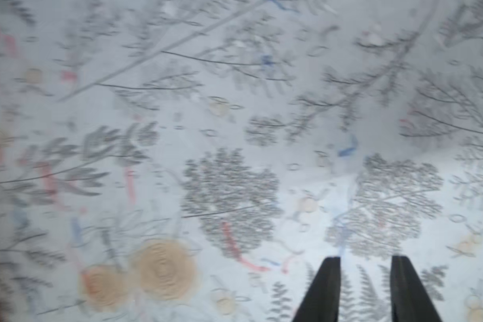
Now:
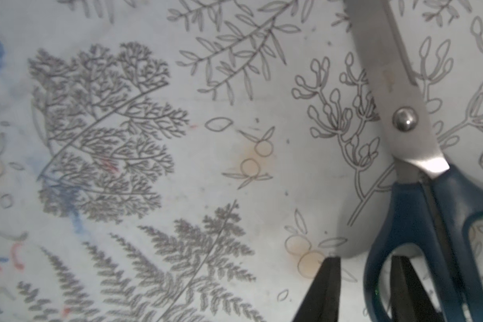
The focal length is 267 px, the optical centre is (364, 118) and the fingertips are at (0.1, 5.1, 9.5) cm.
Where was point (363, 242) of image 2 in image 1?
out of view
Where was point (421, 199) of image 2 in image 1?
out of view
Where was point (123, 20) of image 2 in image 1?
[430, 152]
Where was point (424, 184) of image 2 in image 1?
out of view
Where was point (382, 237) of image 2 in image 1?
out of view
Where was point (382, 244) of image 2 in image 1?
out of view
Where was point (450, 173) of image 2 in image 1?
out of view
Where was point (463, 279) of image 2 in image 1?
out of view
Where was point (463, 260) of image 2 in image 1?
out of view
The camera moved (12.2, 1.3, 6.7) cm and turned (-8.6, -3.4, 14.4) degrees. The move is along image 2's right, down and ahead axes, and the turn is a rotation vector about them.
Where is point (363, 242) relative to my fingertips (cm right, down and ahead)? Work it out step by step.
In image 1: out of view, so can't triangulate
Estimated depth: about 10.1 cm
Right of the camera: about -0.1 cm
Down from the camera: about 4.4 cm
From the fingertips = (right, down, depth) - fingertips = (-0.1, 4.4, 10.1) - (0.1, 5.1, 9.5) = (-0.2, -0.7, 0.6) cm
Is that point where the fingertips would close? maybe
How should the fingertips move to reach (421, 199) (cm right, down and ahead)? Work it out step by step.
In image 1: out of view, so can't triangulate
Estimated depth: about 8.6 cm
Right of the camera: about 1.8 cm
Down from the camera: about 2.4 cm
From the fingertips = (right, down, depth) - fingertips = (1.8, 2.4, 8.6) - (0.1, 5.1, 9.5) = (1.7, -2.7, -0.9) cm
Is that point where the fingertips would close? no
